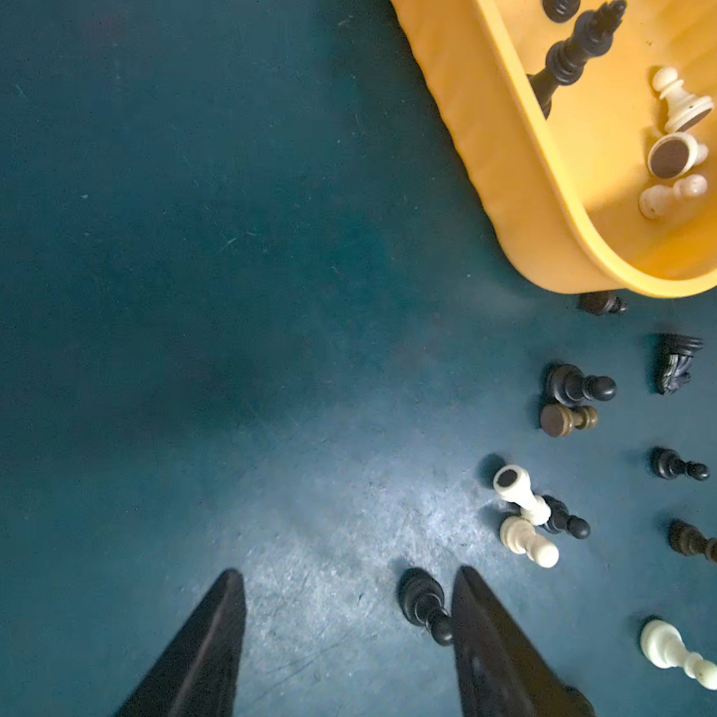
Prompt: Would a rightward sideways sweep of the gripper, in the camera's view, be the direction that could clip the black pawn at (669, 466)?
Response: Yes.

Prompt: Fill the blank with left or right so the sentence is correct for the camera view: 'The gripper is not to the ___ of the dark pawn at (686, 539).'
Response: Right.

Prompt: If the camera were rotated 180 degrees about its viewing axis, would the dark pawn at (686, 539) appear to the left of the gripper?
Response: Yes.

